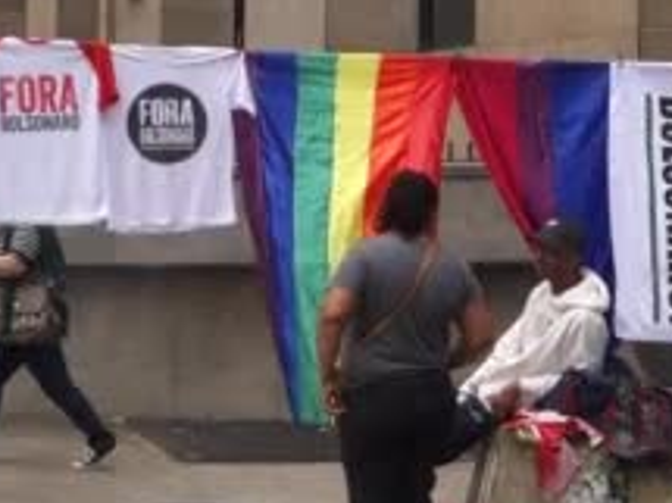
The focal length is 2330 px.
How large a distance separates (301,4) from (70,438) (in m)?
8.51

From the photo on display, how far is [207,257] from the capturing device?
13956mm

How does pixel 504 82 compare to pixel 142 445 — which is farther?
pixel 142 445

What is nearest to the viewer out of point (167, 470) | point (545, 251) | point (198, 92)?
point (545, 251)

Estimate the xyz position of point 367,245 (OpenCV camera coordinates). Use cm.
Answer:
(11, -2, 814)

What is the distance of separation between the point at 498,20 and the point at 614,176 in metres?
7.30

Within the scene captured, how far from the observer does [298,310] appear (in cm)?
996

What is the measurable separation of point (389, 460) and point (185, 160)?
304 cm

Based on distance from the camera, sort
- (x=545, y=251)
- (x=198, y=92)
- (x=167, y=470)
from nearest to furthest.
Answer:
1. (x=545, y=251)
2. (x=198, y=92)
3. (x=167, y=470)

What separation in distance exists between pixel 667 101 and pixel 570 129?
17.2 inches

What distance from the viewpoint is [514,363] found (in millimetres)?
9097

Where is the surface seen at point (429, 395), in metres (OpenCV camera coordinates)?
(0.32, 0.50, 8.05)

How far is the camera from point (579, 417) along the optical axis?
9.07 meters

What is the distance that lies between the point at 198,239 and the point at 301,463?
5.85 ft

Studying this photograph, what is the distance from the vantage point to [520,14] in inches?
660

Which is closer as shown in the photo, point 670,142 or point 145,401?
point 670,142

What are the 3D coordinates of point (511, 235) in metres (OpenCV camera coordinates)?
(1.07, -0.10, 14.27)

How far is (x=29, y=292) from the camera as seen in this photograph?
12002 millimetres

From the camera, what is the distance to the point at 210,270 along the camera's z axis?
1404cm

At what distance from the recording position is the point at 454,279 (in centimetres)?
815

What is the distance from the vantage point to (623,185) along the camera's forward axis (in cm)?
998

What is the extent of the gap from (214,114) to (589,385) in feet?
8.15

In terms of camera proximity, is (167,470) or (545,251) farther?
(167,470)
